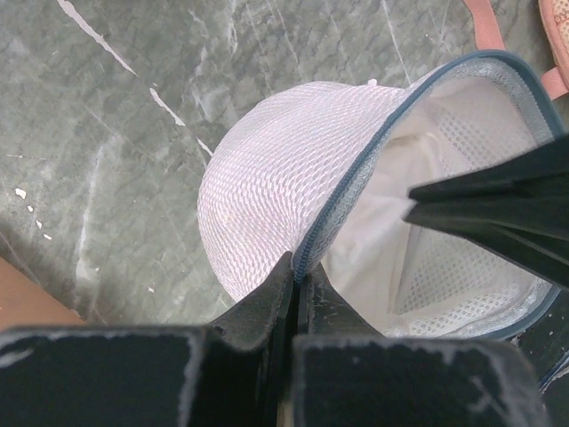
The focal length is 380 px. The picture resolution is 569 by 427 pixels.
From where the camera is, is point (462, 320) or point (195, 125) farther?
point (195, 125)

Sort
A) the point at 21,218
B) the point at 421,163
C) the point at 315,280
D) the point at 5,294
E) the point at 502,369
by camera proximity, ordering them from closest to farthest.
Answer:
the point at 502,369
the point at 315,280
the point at 421,163
the point at 5,294
the point at 21,218

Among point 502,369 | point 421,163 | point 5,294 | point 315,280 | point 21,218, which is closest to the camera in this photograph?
point 502,369

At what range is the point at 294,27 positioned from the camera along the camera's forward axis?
0.259 m

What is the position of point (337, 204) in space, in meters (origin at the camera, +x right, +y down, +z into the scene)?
(0.016, -0.003, 0.114)

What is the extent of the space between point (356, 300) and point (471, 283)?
62 mm

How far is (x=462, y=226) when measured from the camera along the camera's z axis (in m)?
0.140

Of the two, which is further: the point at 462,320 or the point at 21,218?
the point at 21,218

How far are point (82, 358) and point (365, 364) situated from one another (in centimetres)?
2.4

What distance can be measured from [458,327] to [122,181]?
0.219 metres

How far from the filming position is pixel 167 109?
25.4 cm

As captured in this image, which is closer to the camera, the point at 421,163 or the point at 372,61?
the point at 421,163

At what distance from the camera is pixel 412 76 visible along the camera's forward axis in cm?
27.2

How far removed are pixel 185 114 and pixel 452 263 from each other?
0.187 m

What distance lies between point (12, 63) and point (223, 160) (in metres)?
0.154

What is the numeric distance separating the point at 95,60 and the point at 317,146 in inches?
6.98

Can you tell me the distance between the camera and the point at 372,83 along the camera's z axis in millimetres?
272

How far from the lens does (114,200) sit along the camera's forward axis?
0.839 feet

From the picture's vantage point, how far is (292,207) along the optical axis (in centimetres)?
14.4

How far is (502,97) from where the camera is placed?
151 mm

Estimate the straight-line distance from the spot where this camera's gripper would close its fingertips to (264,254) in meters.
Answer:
0.019

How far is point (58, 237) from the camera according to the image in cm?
25.4

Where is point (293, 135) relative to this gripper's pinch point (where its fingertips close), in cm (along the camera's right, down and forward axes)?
(-0.3, -5.1, 1.2)

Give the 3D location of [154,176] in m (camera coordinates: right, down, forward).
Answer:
(-0.084, -0.024, 0.257)

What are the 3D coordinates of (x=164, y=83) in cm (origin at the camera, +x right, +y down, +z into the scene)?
(-7.6, -8.3, 25.3)

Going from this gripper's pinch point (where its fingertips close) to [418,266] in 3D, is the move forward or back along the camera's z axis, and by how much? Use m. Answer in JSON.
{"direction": "forward", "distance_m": 0.041}

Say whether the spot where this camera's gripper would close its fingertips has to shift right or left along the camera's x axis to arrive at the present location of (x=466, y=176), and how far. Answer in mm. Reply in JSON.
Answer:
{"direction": "right", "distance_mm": 59}
